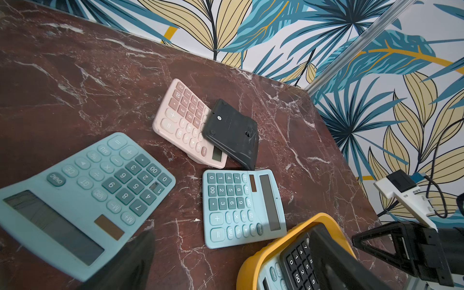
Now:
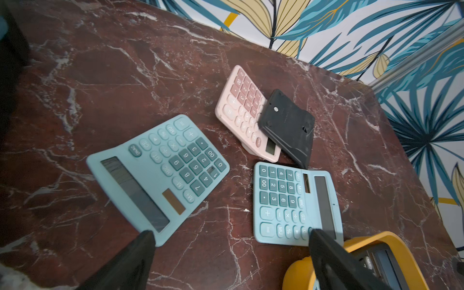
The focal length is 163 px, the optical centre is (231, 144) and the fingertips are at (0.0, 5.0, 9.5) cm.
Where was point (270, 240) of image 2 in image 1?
[221, 243]
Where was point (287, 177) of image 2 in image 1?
[235, 181]
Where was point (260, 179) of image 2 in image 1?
[208, 186]
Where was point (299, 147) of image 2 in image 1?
[243, 151]
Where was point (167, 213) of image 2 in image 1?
[101, 241]
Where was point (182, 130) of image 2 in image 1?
[118, 149]
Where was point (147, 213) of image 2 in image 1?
[73, 248]
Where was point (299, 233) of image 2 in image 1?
[248, 231]
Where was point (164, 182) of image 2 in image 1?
[96, 209]
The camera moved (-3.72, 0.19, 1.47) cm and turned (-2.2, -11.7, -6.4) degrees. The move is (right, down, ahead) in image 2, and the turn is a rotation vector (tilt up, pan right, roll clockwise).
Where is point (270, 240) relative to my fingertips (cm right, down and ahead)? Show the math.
Same point in image 1: (221, 243)
Lens distortion: small
Without the rotation = (221, 243) rotated by (2.2, 11.7, 6.4) degrees = (244, 235)
Disparity in x = 244 - 270 = -26 px
Pixels from centre = 244 - 231 = 13 px
Depth = (focal length * move right - pixels from centre * move ahead) / disparity = (163 * (-3.72) - 13 * 1.47) / (-26) = (-606.36 - 19.11) / (-26) = -625.47 / (-26) = 24.1 cm
Right of the camera ≈ 5.8 cm
Down from the camera ≈ 13.3 cm
Offset = (right, down, depth) - fingertips = (5.8, 13.3, 24.1) - (0.0, 5.0, 9.5) = (5.8, 8.3, 14.6) cm
Between the fingers? no
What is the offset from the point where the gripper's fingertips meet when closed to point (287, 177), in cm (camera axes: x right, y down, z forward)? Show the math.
Same point in image 1: (235, 181)
Lens distortion: small
Without the rotation = (235, 181) rotated by (2.2, 11.7, 6.4) degrees = (265, 177)
Disparity in x = 265 - 287 = -22 px
Pixels from centre = 265 - 231 = 34 px
Depth = (focal length * move right - pixels from centre * move ahead) / disparity = (163 * (-3.72) - 34 * 1.47) / (-22) = (-606.36 - 49.98) / (-22) = -656.34 / (-22) = 29.8 cm
Right of the camera ≈ 10.3 cm
Down from the camera ≈ 5.7 cm
Offset = (right, down, depth) - fingertips = (10.3, 5.7, 29.8) - (0.0, 5.0, 9.5) = (10.3, 0.7, 20.3) cm
Between the fingers? no
